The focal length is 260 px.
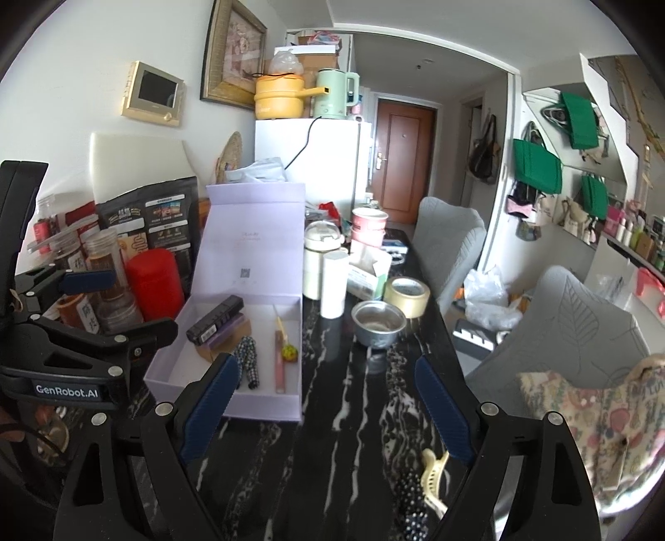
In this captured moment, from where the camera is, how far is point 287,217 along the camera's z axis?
0.530m

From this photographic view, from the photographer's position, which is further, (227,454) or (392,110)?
(392,110)

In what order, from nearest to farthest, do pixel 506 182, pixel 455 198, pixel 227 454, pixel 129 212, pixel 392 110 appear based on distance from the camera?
pixel 227 454
pixel 129 212
pixel 506 182
pixel 455 198
pixel 392 110

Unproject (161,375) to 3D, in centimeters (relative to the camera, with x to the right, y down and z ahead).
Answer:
(-25.1, 13.9, 31.3)

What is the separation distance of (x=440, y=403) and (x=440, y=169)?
368.0cm

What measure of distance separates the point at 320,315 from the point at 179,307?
0.280m

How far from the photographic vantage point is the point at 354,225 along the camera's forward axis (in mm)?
588

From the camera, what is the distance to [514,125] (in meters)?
1.196

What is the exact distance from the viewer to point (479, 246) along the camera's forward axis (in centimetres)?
53.8

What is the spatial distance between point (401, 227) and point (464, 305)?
86.53 inches

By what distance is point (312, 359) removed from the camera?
413 millimetres

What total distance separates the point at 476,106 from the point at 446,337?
303.4 cm

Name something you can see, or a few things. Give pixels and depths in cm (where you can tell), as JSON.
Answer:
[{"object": "white cylindrical container", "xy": [334, 285], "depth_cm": 48.2}, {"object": "steel bowl", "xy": [378, 324]}, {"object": "tape roll", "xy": [407, 295]}]

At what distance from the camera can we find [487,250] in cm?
171.6

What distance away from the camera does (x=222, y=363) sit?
0.323ft

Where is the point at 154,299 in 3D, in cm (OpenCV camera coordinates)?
(-29.7, 2.7, 36.8)

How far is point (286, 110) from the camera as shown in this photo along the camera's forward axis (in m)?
0.886

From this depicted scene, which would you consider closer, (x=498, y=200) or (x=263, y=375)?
(x=263, y=375)
